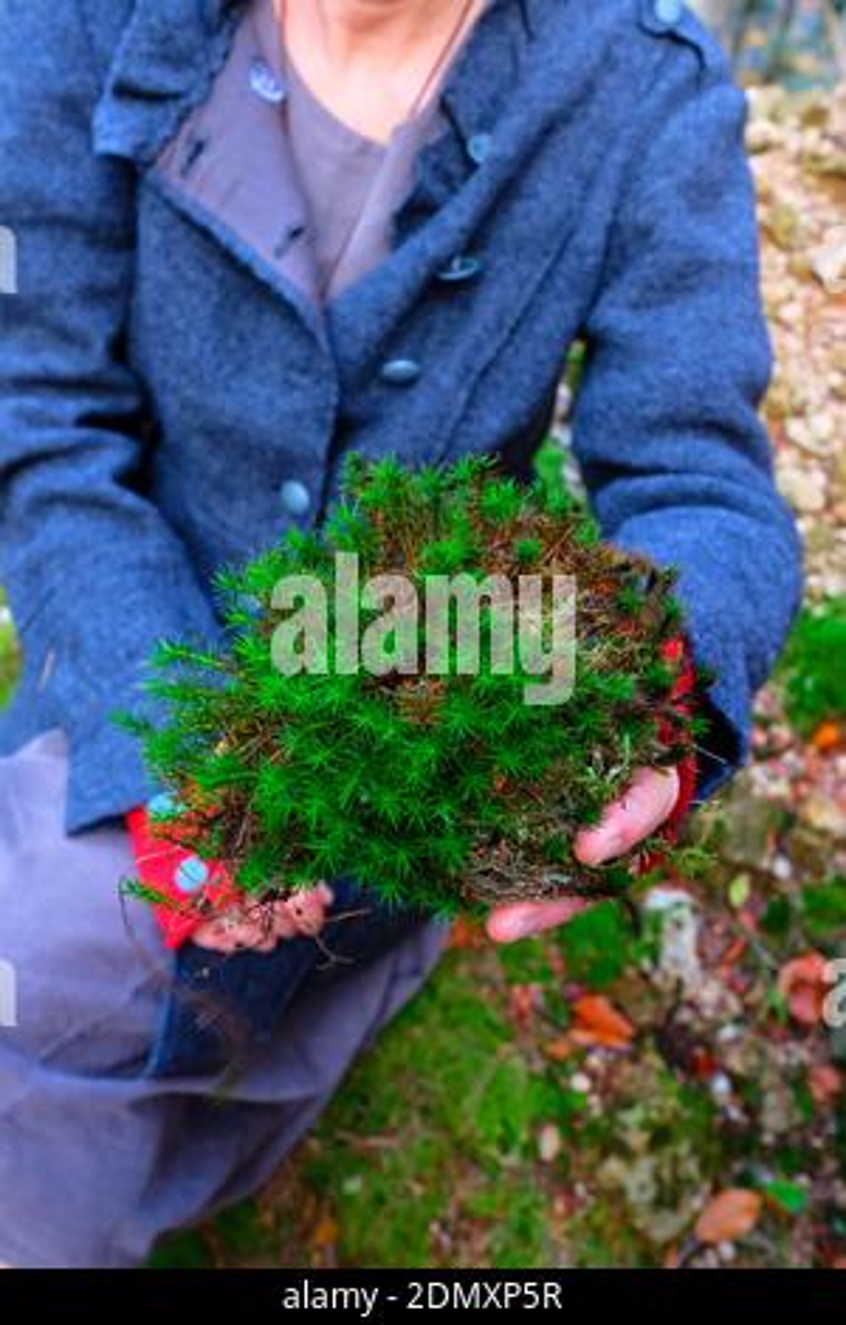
Please report the distance between the lens and the moss clump. -> around 892 mm
I'd like the distance from the camera to the spot at pixel (255, 71). -> around 1202 mm
How far away does the spot at pixel (252, 218) sit from the point where this was shot? -> around 1194 mm
Can you estimate how far the moss clump at (424, 728) is from the spot at pixel (317, 71)? -> around 518 mm
camera to the spot at pixel (661, 221) distance pls -> around 1197 mm
What's the range from the camera to the spot at pixel (317, 71)? -> around 1220 mm
